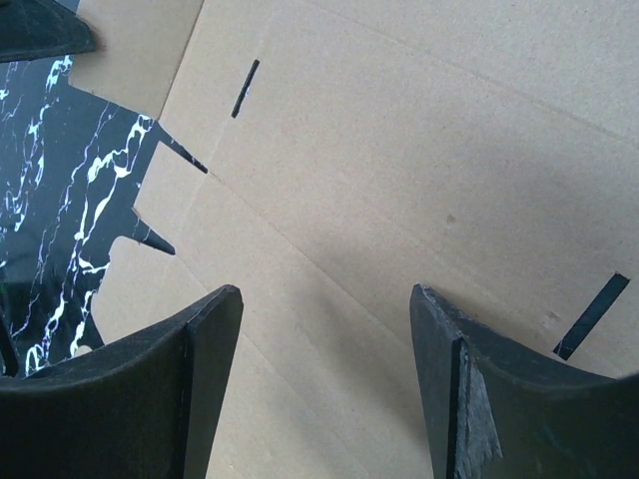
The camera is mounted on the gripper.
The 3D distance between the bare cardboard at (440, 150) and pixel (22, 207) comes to 369 mm.
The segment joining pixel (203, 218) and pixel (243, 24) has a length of 99 mm.
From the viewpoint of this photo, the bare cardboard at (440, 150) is 151 mm away.
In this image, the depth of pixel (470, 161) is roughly 144 mm.
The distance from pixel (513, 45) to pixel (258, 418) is 182 mm.
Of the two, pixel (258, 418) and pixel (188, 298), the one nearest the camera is pixel (258, 418).
